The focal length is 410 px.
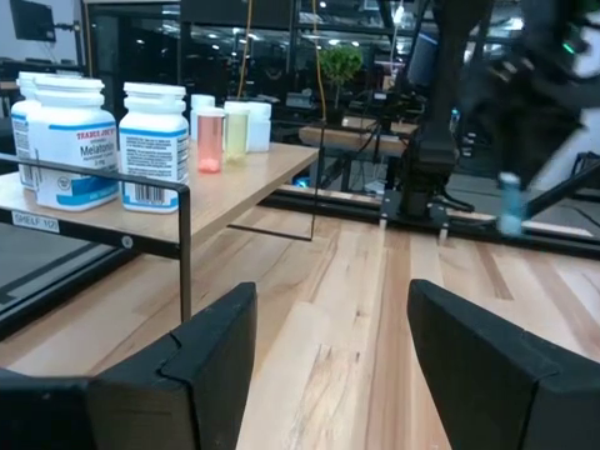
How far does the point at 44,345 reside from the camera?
358mm

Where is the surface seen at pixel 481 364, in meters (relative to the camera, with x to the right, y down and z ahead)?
(0.032, 0.024, 0.071)

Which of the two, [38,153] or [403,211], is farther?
[403,211]

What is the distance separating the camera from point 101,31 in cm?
304.2

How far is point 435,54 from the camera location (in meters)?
0.631

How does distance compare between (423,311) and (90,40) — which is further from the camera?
(90,40)

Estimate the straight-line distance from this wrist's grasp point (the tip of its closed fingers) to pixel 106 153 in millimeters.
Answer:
224

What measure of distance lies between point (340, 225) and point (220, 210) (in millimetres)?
457

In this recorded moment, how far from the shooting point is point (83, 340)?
1.209 feet

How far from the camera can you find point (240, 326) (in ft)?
0.273

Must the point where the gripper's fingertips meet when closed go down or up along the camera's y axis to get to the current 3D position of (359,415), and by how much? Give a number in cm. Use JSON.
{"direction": "down", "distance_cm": 13.0}

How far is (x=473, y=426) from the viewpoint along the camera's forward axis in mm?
74

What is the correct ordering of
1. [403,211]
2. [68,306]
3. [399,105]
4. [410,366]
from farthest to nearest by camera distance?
[399,105], [403,211], [68,306], [410,366]

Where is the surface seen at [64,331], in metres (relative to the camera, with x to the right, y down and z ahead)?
(-0.224, 0.101, 0.377)

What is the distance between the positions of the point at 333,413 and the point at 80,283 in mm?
314

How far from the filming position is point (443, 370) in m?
0.085

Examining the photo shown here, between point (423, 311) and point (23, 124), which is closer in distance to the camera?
point (423, 311)

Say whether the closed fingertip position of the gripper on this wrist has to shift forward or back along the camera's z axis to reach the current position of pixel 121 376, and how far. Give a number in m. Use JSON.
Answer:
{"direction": "back", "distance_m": 0.052}

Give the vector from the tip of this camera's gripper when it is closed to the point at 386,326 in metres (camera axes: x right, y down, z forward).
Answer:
(0.085, 0.090, 0.329)

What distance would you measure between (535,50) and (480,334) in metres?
0.411

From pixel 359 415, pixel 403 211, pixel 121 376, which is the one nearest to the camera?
pixel 121 376

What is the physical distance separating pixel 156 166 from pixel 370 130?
1991mm

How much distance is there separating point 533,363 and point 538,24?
43.6 centimetres

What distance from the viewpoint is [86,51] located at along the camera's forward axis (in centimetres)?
301.8

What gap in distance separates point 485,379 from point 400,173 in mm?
705

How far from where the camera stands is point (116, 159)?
28.3cm

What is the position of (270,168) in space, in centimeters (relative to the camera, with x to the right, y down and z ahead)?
(-3.3, -6.3, 44.8)
